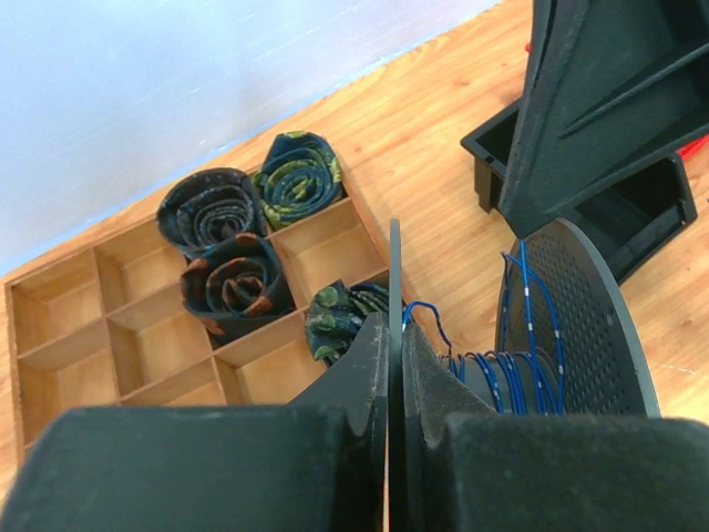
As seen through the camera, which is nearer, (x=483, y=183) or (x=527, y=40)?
(x=483, y=183)

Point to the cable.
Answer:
[511,374]

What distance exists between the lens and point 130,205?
58.0 cm

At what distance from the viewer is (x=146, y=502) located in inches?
1.24

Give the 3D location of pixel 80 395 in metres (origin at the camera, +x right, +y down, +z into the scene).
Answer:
(-0.258, 0.122, 0.474)

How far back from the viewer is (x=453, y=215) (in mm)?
480

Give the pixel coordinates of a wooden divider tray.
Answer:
[65, 320]

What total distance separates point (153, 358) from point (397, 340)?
0.415 metres

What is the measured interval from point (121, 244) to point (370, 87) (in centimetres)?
33.2

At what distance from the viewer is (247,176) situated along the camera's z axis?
17.61 inches

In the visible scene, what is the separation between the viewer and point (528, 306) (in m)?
0.184

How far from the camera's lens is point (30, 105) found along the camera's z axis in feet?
1.495

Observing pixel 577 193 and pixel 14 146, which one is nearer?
pixel 577 193

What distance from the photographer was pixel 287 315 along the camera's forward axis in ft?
1.361

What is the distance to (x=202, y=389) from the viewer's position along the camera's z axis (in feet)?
1.473

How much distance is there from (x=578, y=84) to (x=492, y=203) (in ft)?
1.037

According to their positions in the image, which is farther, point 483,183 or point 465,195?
point 465,195

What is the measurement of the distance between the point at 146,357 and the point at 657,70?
47.1 cm

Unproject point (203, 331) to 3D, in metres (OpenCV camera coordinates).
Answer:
(-0.145, 0.064, 0.477)
